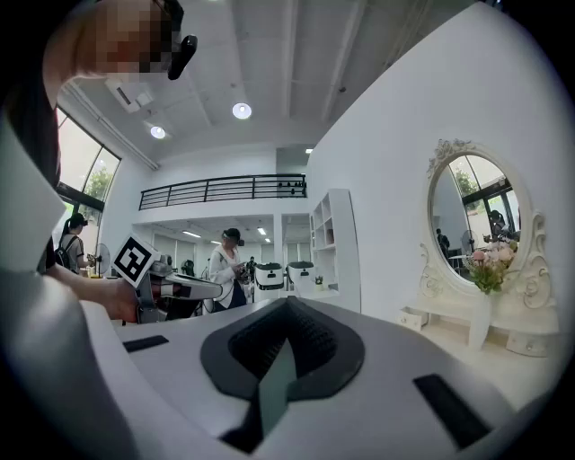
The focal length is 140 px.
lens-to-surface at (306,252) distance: 5.3 metres
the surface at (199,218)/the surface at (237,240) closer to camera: The surface at (237,240)
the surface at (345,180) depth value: 1.5 metres
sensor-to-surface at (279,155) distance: 4.3 metres
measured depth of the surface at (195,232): 4.5 metres
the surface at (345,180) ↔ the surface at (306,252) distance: 4.0 metres
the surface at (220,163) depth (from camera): 3.8 metres
